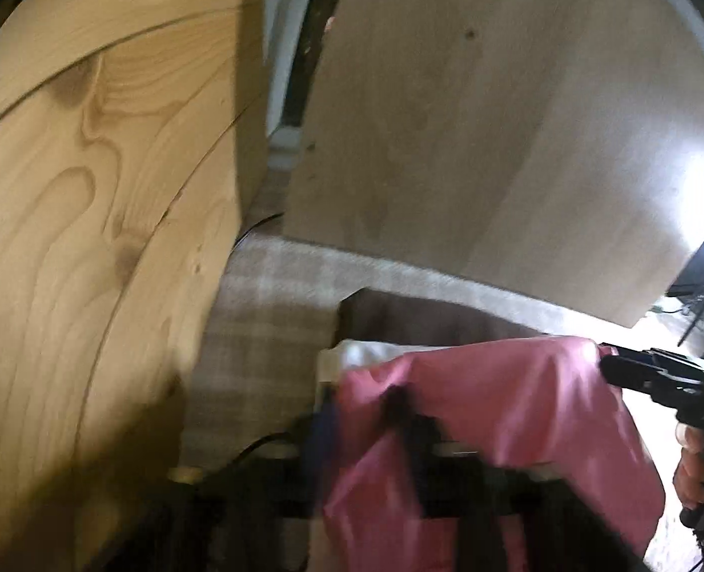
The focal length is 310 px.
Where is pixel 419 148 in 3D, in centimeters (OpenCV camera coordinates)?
(4.0, -8.5, 17.4)

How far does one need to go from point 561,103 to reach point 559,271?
0.164m

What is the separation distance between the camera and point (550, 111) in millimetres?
149

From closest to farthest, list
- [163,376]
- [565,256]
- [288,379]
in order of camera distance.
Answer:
[163,376], [288,379], [565,256]

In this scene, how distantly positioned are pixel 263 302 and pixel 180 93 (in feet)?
0.470

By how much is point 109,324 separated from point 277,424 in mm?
110

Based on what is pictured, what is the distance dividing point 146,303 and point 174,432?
0.257 feet

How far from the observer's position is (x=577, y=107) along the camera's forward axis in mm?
143

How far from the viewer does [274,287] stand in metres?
0.214

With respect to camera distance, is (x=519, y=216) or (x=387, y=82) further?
(x=519, y=216)

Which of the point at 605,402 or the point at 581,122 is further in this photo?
the point at 581,122

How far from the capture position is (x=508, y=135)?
16.5 centimetres

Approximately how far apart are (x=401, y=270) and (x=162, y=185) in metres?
0.184

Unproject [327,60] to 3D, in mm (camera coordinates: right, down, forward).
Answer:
(-14, -123, 134)

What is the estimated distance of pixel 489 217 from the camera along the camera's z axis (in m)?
0.209

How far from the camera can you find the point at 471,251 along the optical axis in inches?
9.07

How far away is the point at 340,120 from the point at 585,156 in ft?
0.594

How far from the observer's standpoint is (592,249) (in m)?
0.231

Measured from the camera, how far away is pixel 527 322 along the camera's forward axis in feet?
0.861

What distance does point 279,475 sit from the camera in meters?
0.068

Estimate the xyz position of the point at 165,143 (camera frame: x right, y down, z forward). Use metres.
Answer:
(-0.080, -0.062, 0.105)

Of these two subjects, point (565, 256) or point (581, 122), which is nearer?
point (581, 122)

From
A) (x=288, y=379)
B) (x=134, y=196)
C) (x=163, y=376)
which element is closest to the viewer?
(x=134, y=196)
